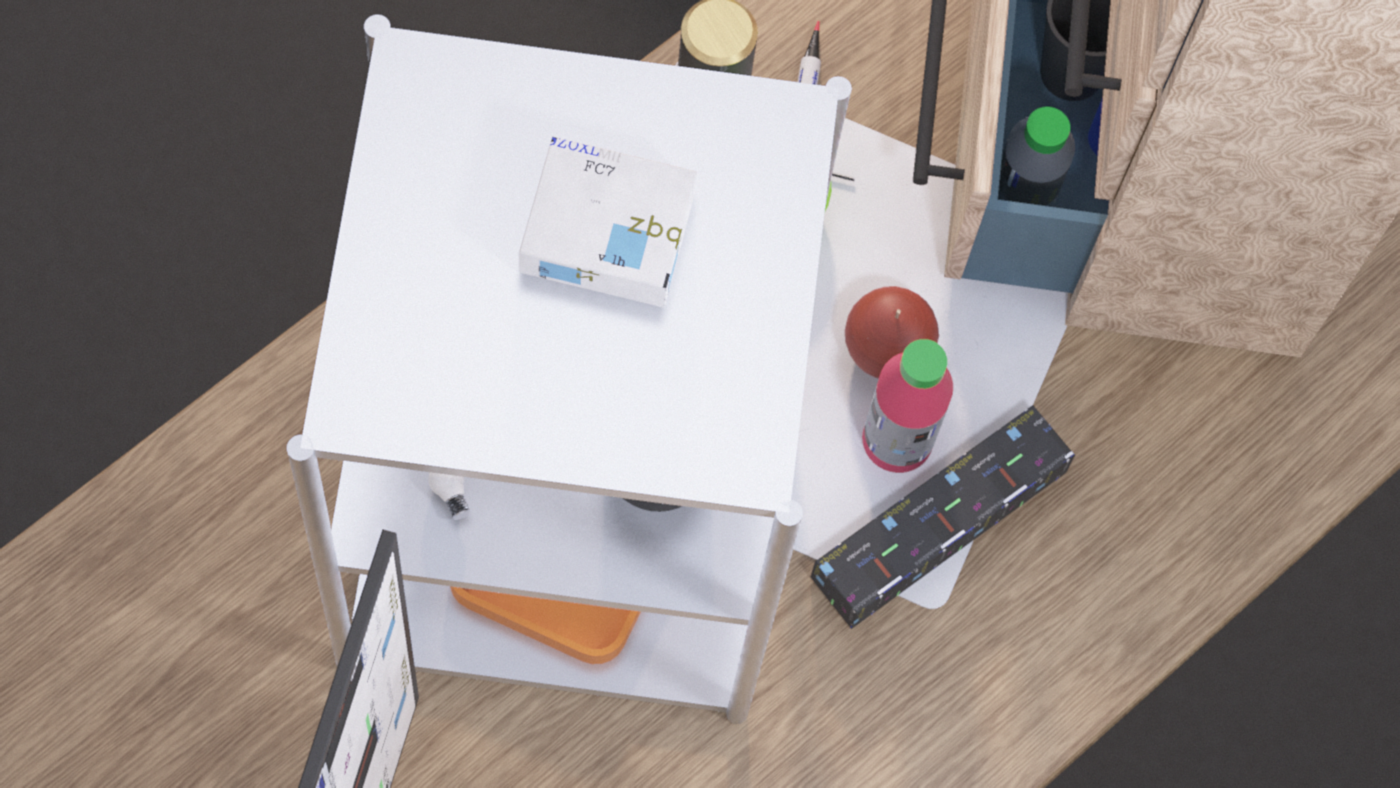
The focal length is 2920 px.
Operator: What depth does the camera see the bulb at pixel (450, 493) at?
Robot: 1.78 metres.
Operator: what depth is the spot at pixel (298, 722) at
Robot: 1.97 metres.
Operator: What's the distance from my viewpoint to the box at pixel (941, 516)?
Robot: 2.00 metres.
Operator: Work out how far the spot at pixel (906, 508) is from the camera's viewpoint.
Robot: 2.00 metres.
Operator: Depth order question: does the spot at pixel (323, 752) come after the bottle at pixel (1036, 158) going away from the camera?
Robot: No.
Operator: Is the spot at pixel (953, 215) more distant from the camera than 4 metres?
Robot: No.
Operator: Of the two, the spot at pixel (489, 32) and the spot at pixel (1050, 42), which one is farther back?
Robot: The spot at pixel (489, 32).
